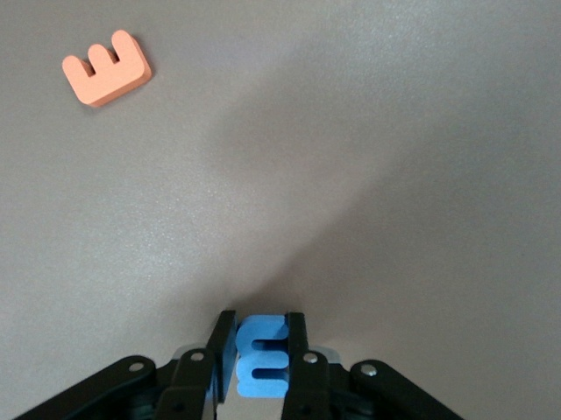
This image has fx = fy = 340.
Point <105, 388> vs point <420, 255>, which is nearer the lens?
point <105, 388>
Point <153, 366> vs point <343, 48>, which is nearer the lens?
point <153, 366>
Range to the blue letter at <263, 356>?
14.9 cm
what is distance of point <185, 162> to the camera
15.0 cm
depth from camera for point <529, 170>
15.2 cm
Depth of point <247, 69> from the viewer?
14.6 cm
